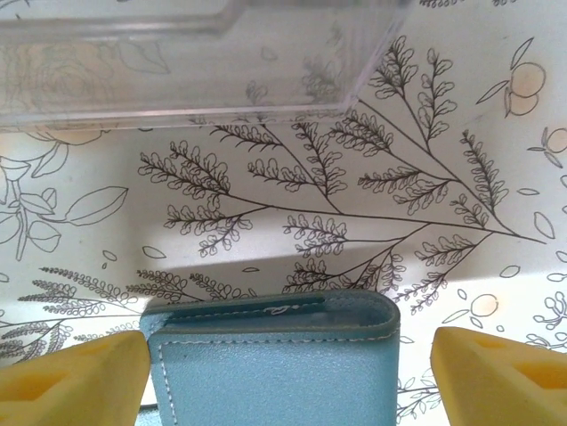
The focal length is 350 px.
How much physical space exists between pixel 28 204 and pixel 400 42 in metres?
0.11

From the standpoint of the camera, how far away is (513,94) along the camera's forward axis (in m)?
0.09

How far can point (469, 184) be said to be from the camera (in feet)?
0.33

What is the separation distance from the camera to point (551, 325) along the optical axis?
11.6 centimetres

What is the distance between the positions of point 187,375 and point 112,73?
0.272 feet

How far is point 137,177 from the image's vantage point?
0.10 m

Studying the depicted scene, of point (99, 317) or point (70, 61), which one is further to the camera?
point (99, 317)

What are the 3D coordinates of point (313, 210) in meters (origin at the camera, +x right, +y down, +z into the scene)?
(0.009, -0.001, 0.101)

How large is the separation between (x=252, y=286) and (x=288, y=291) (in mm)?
12

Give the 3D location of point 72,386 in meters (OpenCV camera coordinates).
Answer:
(-0.039, 0.032, 0.064)

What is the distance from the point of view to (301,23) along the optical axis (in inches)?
3.34

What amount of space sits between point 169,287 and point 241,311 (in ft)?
0.08

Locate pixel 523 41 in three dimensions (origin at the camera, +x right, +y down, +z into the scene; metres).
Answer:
(0.062, -0.044, 0.088)

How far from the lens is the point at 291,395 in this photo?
9.5cm

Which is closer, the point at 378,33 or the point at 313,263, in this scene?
the point at 378,33

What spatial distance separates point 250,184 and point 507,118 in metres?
0.07

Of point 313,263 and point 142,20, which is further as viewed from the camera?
point 313,263

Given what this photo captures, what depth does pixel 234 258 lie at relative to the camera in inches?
4.13

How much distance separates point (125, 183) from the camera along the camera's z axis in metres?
0.10

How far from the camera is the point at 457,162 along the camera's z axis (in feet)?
0.32

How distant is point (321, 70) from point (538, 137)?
0.06 meters
